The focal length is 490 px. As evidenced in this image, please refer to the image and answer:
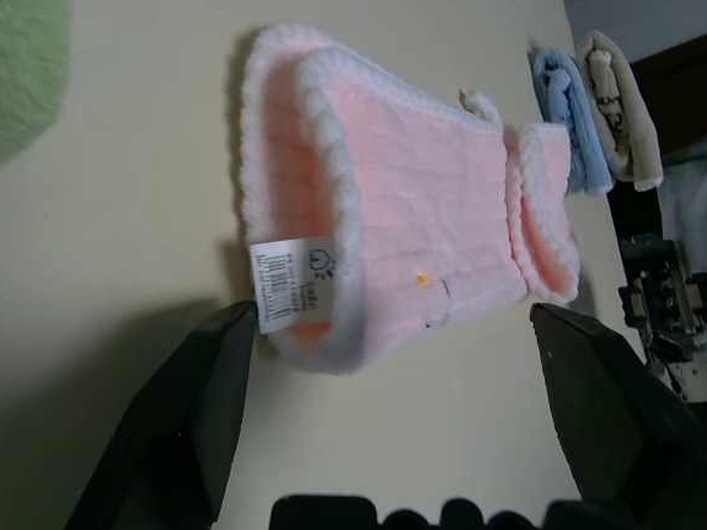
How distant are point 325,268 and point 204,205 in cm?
4.0

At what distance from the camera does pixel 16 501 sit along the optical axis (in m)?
0.093

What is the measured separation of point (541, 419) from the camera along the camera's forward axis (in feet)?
1.128

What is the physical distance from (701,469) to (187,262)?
11.9cm

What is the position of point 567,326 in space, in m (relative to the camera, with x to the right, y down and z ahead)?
(0.046, 0.013, 0.105)

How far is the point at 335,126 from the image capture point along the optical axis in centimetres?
14.3

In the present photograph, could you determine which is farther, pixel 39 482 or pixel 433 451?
pixel 433 451

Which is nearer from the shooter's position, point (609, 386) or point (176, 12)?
point (609, 386)

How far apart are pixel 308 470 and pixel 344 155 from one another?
3.94 inches

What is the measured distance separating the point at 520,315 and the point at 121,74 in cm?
29.9

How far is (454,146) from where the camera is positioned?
259 mm

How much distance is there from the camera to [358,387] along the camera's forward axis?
18.5 cm

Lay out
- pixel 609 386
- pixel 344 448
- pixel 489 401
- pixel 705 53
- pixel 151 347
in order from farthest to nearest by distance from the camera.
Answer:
pixel 705 53 → pixel 489 401 → pixel 344 448 → pixel 151 347 → pixel 609 386

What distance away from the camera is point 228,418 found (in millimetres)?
100

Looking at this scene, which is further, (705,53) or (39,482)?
(705,53)

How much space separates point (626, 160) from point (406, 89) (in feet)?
1.314

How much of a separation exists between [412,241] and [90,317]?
0.127 meters

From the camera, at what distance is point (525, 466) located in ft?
0.999

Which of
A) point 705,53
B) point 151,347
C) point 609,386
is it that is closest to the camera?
point 609,386

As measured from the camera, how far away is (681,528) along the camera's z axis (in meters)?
0.070

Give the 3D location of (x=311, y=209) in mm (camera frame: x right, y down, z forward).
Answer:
(-14, -18, 159)

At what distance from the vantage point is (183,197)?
137mm

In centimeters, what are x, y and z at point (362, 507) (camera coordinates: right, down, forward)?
(0.1, 3.2, 6.3)
